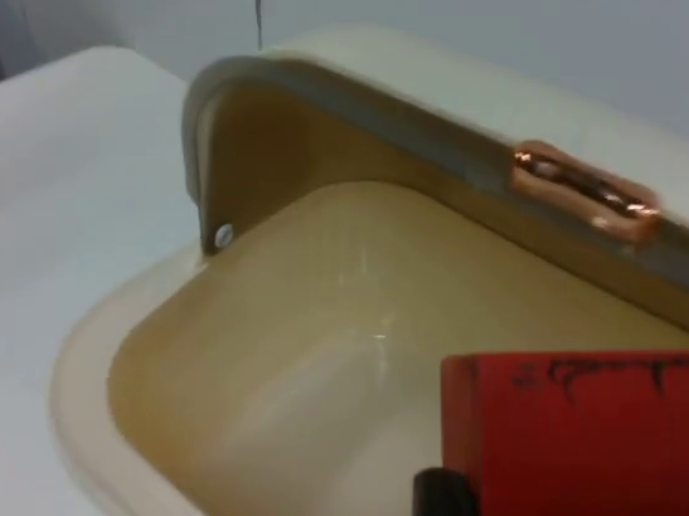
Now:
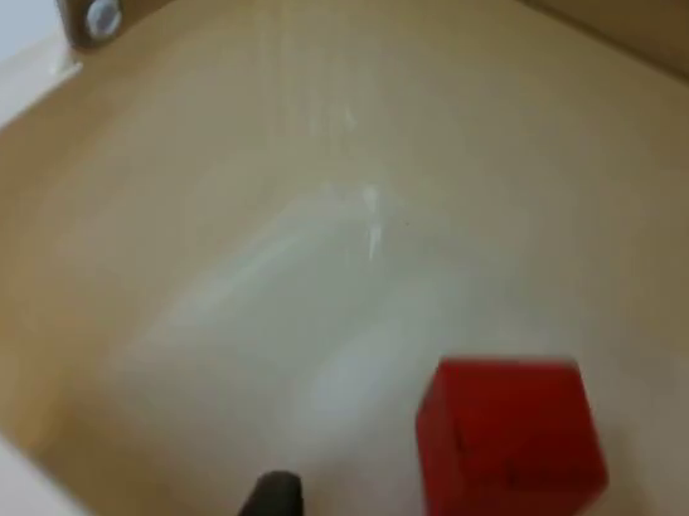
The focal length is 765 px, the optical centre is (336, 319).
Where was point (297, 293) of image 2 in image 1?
[333, 410]
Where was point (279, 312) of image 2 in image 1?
[319, 423]
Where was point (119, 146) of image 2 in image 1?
[222, 310]
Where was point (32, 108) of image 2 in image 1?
[179, 291]
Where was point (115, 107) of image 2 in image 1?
[223, 286]
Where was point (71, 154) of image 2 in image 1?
[195, 316]
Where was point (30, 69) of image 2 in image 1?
[177, 266]
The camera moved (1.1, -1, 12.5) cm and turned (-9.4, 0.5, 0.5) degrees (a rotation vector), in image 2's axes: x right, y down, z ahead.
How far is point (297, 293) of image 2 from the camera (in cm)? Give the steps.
In image 1: (333, 410)
Lens distortion: small
Corrected for the turn = (333, 410) rotated by (9.4, -0.5, -0.5) degrees = (327, 284)
Disparity in x = 327 - 297 = 30 px
Pixels from centre = 327 - 336 = -9 px
Depth = (focal length * move right - pixels from centre * move ahead) / disparity = (765 * 1.1 - (-9) * 12.5) / 30 = (841.5 - (-112.5)) / 30 = 954 / 30 = 31.8 cm
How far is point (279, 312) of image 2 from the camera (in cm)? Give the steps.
In image 1: (319, 423)
Lens distortion: small
Corrected for the turn = (319, 423) rotated by (9.4, -0.5, -0.5) degrees = (313, 297)
Disparity in x = 313 - 279 = 34 px
Pixels from centre = 313 - 336 = -23 px
Depth = (focal length * move right - pixels from centre * move ahead) / disparity = (765 * 1.1 - (-23) * 12.5) / 34 = (841.5 - (-287.5)) / 34 = 1129 / 34 = 33.2 cm
